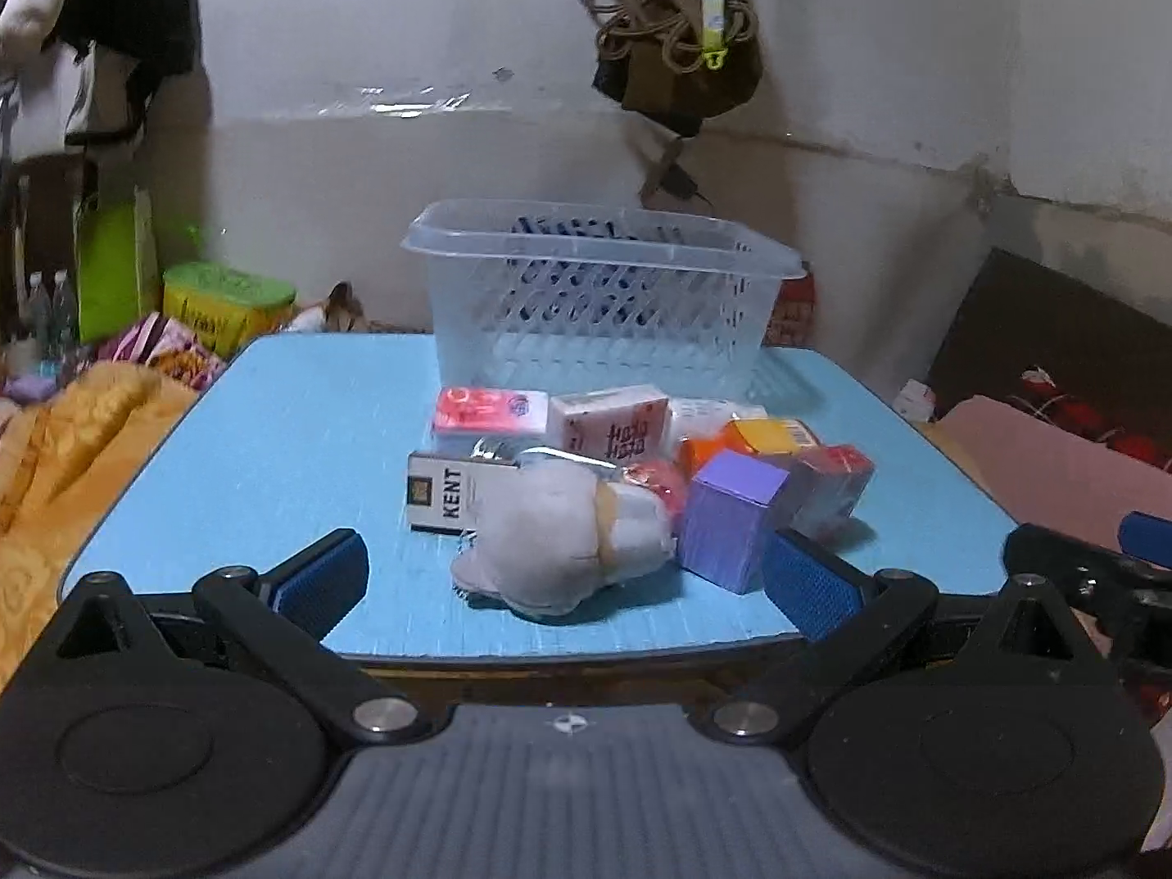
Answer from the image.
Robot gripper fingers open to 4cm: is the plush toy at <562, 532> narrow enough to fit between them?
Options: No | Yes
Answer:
No
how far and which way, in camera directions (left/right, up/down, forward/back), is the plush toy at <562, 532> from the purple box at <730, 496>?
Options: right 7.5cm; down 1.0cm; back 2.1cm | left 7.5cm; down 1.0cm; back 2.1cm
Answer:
left 7.5cm; down 1.0cm; back 2.1cm
